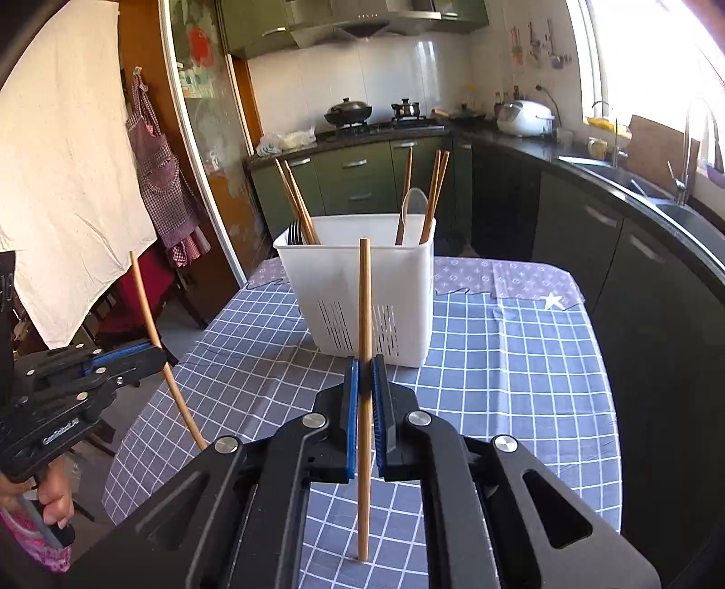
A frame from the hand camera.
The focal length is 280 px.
Input: For this image, is the camera closer to the surface at (286, 204) or not, when compared with the surface at (402, 326)? Answer yes or no.
Output: No
Input: For this image, is the camera closer to the surface at (285, 409) or not, when compared with the surface at (221, 185)? Answer yes or no.
Output: Yes
Input: For this image, is the camera closer to the surface at (458, 350) or not, when compared with the surface at (503, 117)? Answer yes or no.
Output: Yes
Input: Checking: how far is the surface at (323, 307) from my camera right now in centimetres?
Output: 28.1 cm
